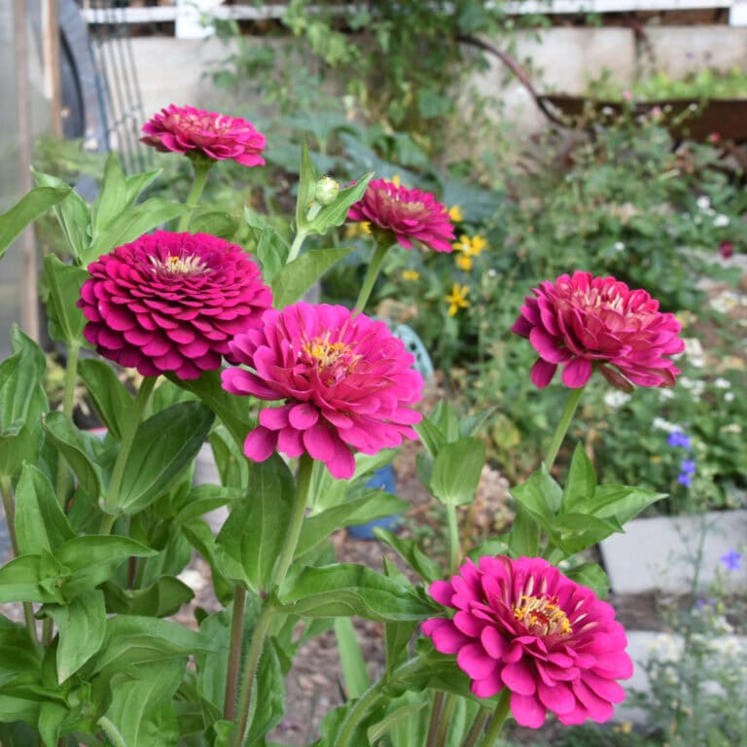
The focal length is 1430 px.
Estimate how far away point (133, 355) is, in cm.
61.8
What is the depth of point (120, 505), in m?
0.698
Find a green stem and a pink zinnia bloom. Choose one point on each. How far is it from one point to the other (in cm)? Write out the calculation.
Green stem: at (68, 412), depth ≈ 74.3 cm
Pink zinnia bloom: at (532, 639), depth ≈ 57.7 cm
Gap across the image ≈ 23.9 cm
Depth gap = 74.3 − 57.7 = 16.6 cm
Straight-line distance = √(gap across the image² + depth gap²) = √(23.9² + 16.6²) = 29.1 cm
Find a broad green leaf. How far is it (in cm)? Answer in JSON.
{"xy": [351, 594], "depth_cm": 61.4}
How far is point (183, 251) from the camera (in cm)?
65.7
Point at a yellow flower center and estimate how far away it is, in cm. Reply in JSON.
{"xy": [543, 616], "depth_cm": 60.1}
